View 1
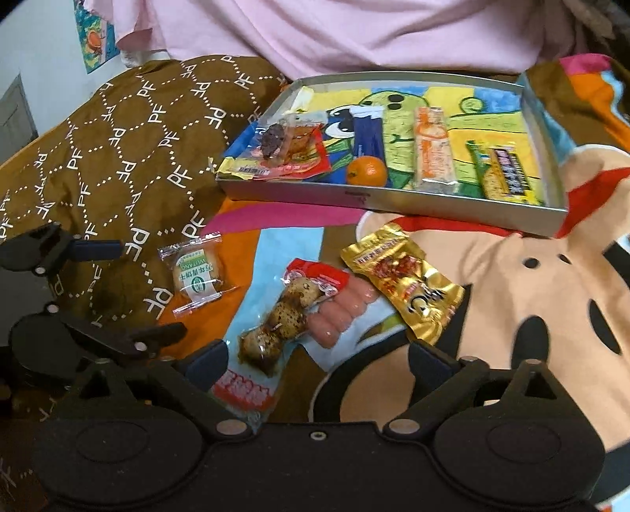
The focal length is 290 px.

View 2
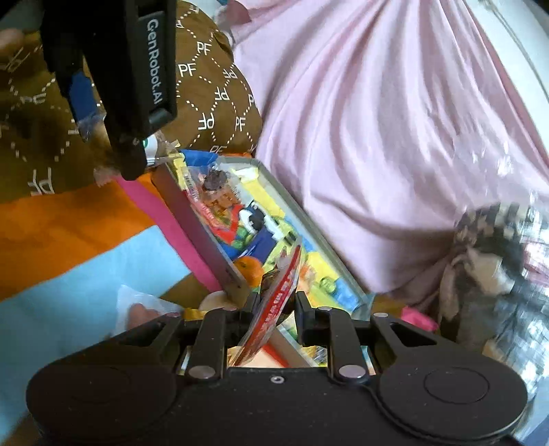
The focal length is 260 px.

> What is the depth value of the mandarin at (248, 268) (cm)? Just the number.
26.3
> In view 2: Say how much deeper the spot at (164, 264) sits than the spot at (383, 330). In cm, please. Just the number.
15.6
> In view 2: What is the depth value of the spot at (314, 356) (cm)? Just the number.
28.2
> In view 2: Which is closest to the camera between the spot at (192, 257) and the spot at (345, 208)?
spot at (192, 257)
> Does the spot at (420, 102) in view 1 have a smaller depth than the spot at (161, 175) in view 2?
no
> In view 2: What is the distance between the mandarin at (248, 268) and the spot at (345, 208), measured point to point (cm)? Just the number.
36.0
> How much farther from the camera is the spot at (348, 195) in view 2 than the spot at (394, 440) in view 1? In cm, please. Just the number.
50.4
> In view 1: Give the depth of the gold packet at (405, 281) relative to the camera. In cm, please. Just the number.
21.8
